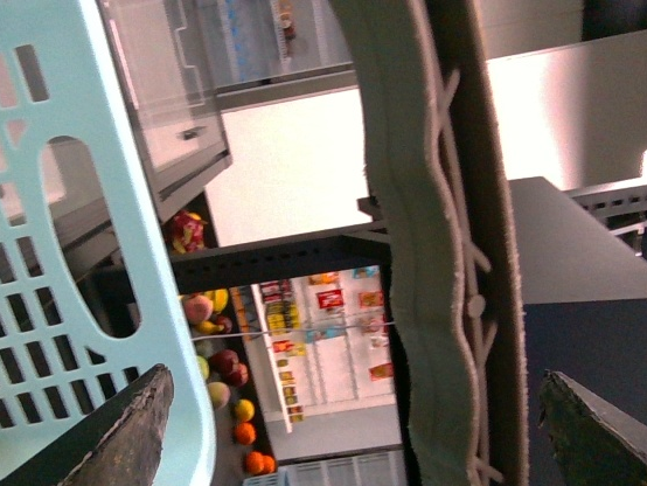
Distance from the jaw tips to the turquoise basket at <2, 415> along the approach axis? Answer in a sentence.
In the pointing direction, the distance still to close between the jaws and the turquoise basket at <2, 415> is 5.3 inches.
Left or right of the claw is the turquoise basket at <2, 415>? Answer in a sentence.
To reach the turquoise basket at <2, 415>, the hand has to go left.
